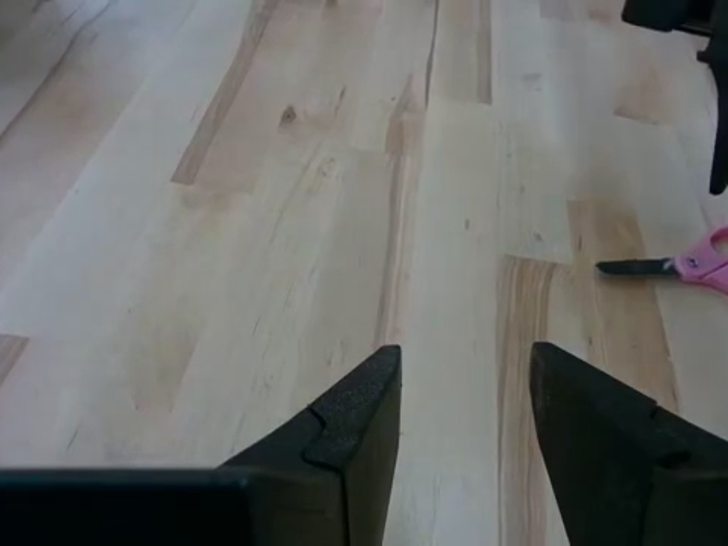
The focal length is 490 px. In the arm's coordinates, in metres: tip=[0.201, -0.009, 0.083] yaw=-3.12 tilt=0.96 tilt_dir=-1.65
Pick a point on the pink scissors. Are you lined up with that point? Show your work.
Pink scissors: at (699, 266)
Where the gripper would land if lowered straight down: (416, 470)
Gap right in the image: about 0.153 m
Gap up in the image: about 0.108 m
Image right, in the arm's axes = (cos(yaw), sin(yaw)) = (cos(-3.12), sin(-3.12)) = (-1.000, -0.022)
Image up, in the arm's axes = (-sin(yaw), cos(yaw)) = (0.022, -1.000)
Move = gap right * image right + gap up * image up = 0.153 * (-1.000, -0.022) + 0.108 * (0.022, -1.000) = (-0.151, -0.111) m
Goal = tip + move = (0.201, -0.009) + (-0.151, -0.111) = (0.050, -0.120) m
Length of the move = sqrt((-0.151)^2 + (-0.111)^2) = 0.187 m
Lined up (within 0.02 m)? 0.187 >= 0.02, so no
